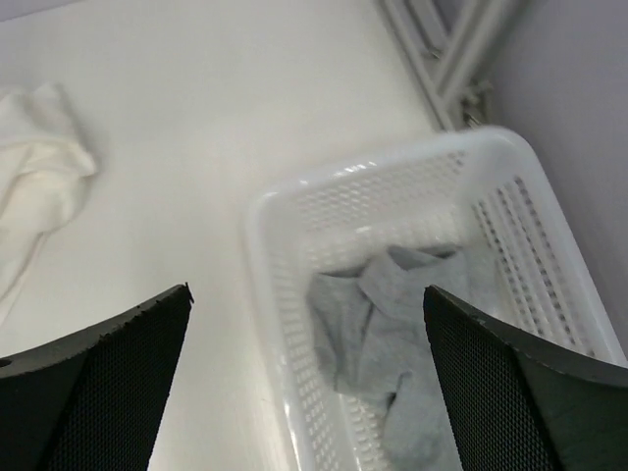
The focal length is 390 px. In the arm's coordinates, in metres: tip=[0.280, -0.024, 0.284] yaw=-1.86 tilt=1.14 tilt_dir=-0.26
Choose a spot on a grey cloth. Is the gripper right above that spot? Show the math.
Grey cloth: pixel (371, 345)
Going straight down, the gripper lands at: (319, 324)
Gap right in the image ≈ 0.047 m
Gap up in the image ≈ -0.021 m
Image right, in the arm's axes = (cos(yaw), sin(yaw)) = (cos(-1.86), sin(-1.86)) = (-0.285, -0.958)
Image up, in the arm's axes = (-sin(yaw), cos(yaw)) = (0.958, -0.285)
Move = gap right × image right + gap up × image up = 0.047 × (-0.285, -0.958) + (-0.021) × (0.958, -0.285) = (-0.034, -0.039) m
New position = tip + move = (0.280, -0.024) + (-0.034, -0.039) = (0.246, -0.063) m
Distance to move = √((-0.034)² + (-0.039)²) = 0.052 m
Lined up (within 0.02 m)? 0.052 ≥ 0.02, so no
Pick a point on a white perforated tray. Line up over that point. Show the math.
White perforated tray: pixel (461, 188)
Going straight down, the gripper lands at: (319, 324)
Gap right in the image ≈ 0.151 m
Gap up in the image ≈ 0.140 m
Image right, in the arm's axes = (cos(yaw), sin(yaw)) = (cos(-1.86), sin(-1.86)) = (-0.285, -0.958)
Image up, in the arm's axes = (-sin(yaw), cos(yaw)) = (0.958, -0.285)
Move = gap right × image right + gap up × image up = 0.151 × (-0.285, -0.958) + 0.140 × (0.958, -0.285) = (0.091, -0.185) m
New position = tip + move = (0.280, -0.024) + (0.091, -0.185) = (0.371, -0.209) m
Distance to move = √(0.091² + (-0.185)²) = 0.206 m
Lined up to begin with (within 0.02 m)? 0.206 ≥ 0.02, so no
